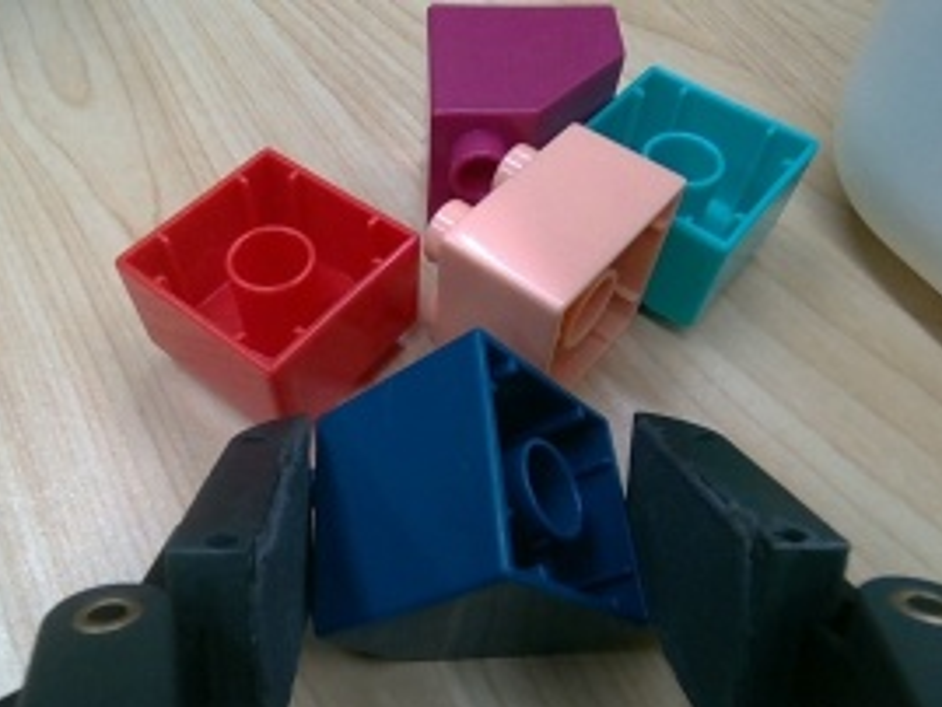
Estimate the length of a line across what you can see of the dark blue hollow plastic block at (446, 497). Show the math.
Real size ≈ 3.5 cm
Edges: (318, 504), (619, 488)
Size in pixels = √((619 − 318)² + (504 − 488)²) = 301 px
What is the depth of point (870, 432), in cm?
12.0
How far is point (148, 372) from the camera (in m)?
0.126
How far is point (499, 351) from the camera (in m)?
0.077
